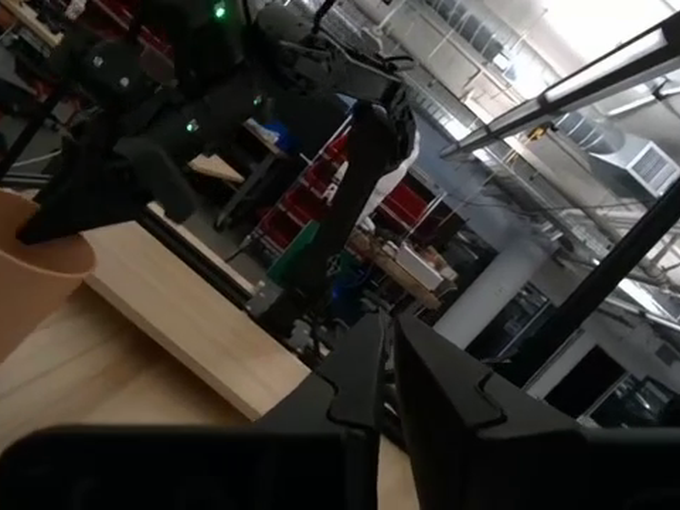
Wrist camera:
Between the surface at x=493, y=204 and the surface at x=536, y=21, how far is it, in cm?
176
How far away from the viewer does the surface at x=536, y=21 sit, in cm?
329
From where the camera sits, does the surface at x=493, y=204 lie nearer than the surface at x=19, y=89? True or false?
false
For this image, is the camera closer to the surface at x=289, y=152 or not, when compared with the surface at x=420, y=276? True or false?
false
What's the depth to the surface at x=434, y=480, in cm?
7
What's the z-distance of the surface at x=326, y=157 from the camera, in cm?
380
